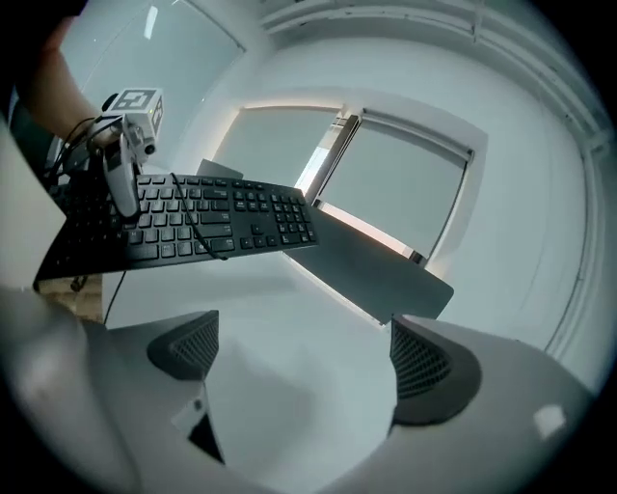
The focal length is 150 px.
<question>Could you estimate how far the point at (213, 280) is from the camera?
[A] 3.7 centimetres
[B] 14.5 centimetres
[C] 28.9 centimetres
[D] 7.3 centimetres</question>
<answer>C</answer>
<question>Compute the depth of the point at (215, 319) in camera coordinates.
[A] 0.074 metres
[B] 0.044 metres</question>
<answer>A</answer>
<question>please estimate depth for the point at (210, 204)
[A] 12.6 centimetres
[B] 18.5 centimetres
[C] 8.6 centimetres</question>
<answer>B</answer>
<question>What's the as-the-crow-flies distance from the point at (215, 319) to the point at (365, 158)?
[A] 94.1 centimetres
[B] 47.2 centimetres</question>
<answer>A</answer>
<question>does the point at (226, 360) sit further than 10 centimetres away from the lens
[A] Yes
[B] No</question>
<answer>A</answer>
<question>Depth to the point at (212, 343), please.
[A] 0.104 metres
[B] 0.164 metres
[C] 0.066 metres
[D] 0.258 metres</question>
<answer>C</answer>
